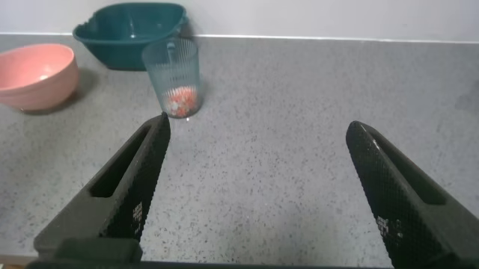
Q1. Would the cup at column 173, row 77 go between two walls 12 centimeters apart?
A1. Yes

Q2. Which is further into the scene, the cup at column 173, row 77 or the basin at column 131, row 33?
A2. basin

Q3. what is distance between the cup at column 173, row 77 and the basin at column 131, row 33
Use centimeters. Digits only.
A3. 34.9

